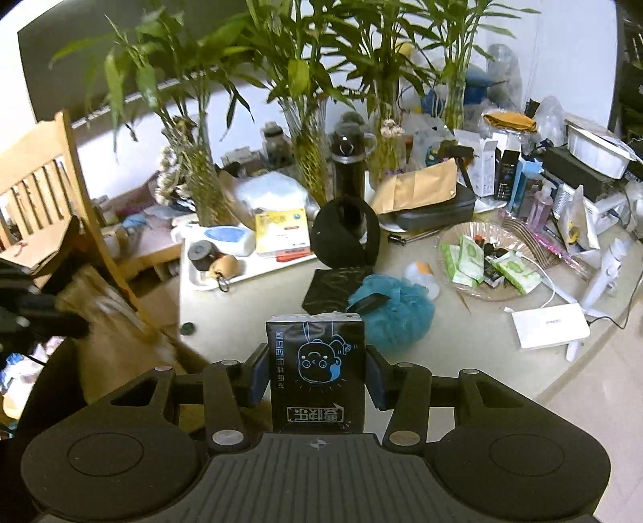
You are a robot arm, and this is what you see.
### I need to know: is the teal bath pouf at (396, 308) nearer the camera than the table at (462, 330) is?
Yes.

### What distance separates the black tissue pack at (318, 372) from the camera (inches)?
About 4.4 in.

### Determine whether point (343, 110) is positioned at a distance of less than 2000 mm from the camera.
Yes.

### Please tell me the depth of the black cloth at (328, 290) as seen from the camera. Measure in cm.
About 53.5 cm.

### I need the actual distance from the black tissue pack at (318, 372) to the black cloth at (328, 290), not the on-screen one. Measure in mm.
About 423 mm.

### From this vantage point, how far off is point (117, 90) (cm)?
About 34.9 cm.

